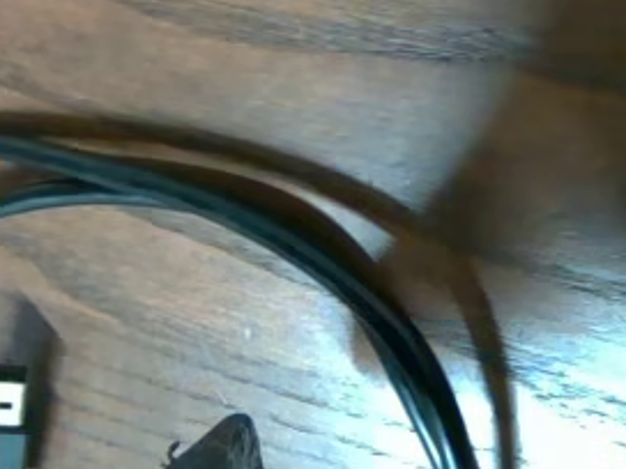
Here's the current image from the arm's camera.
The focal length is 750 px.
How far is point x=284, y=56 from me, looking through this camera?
Along the camera's viewing axis, point x=284, y=56 is 10.1 cm out.
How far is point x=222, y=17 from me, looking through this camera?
Along the camera's viewing axis, point x=222, y=17 is 10.4 cm out.
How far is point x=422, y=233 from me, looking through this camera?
Along the camera's viewing axis, point x=422, y=233 is 9.9 cm out.
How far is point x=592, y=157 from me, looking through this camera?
Along the camera's viewing axis, point x=592, y=157 is 8.5 cm out.
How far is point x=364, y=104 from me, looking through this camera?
Along the camera's viewing axis, point x=364, y=104 is 9.7 cm out.
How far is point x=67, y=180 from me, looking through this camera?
Along the camera's viewing axis, point x=67, y=180 is 12.8 cm out.
